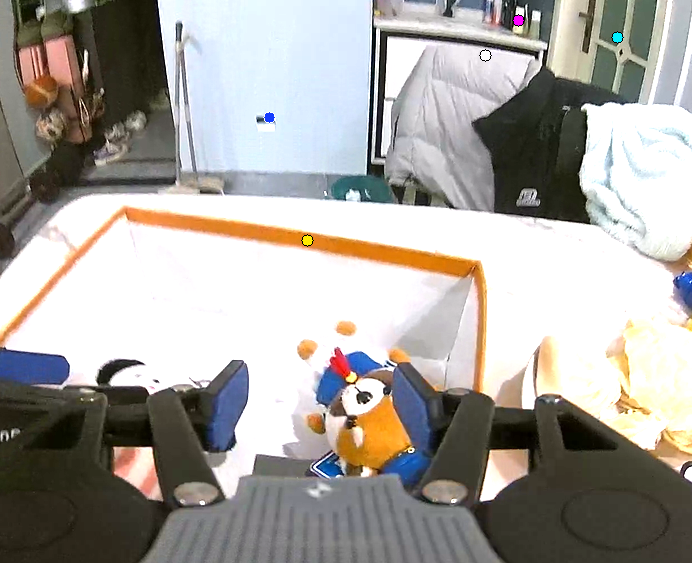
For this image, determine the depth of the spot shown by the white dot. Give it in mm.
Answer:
765 mm, roughly.
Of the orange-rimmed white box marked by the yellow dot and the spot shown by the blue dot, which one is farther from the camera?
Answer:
the spot shown by the blue dot
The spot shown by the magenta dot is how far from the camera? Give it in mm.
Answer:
The depth is 1600 mm.
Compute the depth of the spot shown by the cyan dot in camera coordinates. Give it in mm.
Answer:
Depth: 1126 mm.
